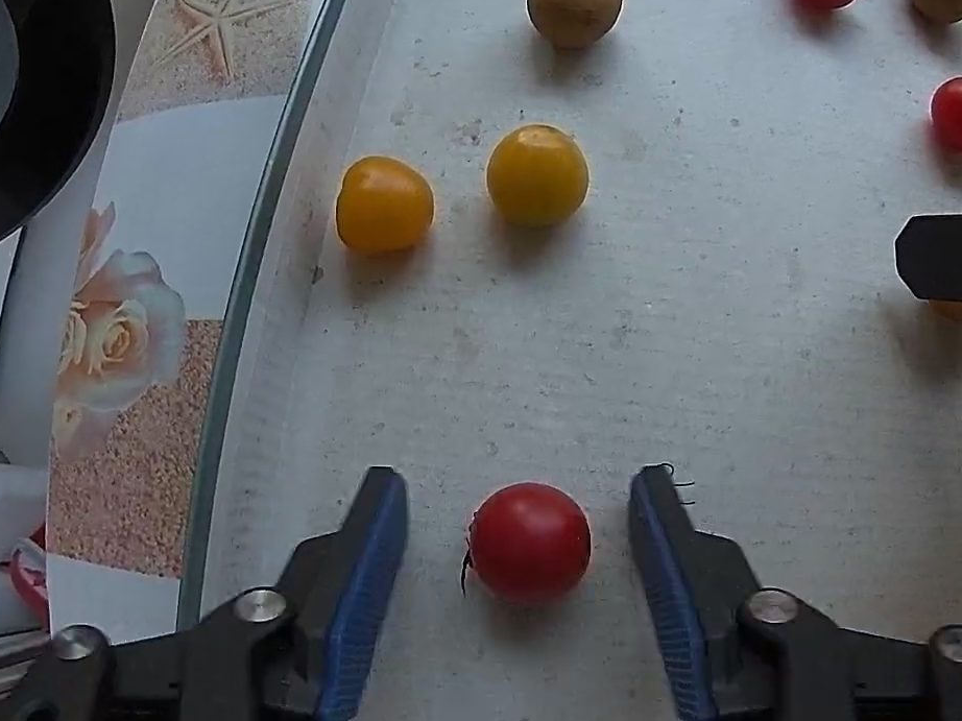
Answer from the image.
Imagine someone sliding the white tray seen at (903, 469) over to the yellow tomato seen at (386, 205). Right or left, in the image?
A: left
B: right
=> A
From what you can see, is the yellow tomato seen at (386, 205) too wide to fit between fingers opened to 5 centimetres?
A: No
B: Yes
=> A
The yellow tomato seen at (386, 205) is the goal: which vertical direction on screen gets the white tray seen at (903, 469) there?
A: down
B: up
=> B
